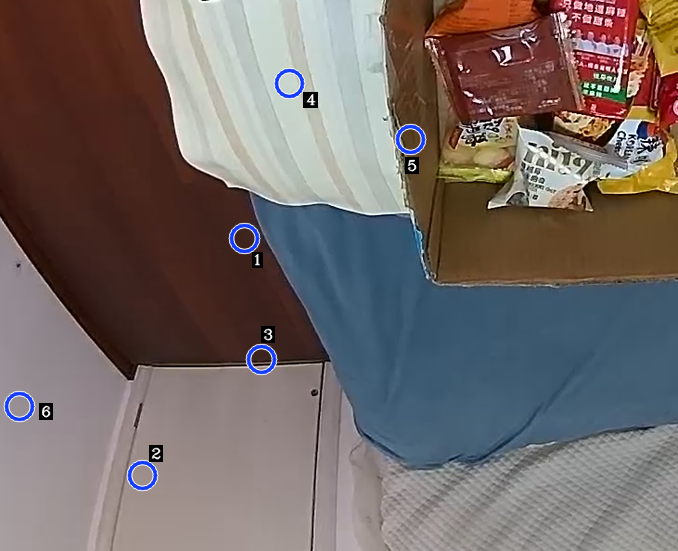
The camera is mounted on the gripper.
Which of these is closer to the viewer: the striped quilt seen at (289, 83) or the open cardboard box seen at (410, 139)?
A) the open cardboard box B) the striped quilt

A

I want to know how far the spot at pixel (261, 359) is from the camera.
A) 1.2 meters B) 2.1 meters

B

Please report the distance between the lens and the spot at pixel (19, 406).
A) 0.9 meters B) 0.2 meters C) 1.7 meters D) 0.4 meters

C

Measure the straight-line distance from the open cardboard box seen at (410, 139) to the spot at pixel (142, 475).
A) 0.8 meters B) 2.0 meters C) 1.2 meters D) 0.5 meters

B

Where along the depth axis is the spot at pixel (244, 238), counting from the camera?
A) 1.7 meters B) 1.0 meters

A

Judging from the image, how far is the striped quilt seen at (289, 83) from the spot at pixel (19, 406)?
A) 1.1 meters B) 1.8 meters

B

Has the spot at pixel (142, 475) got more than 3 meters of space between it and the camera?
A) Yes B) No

B

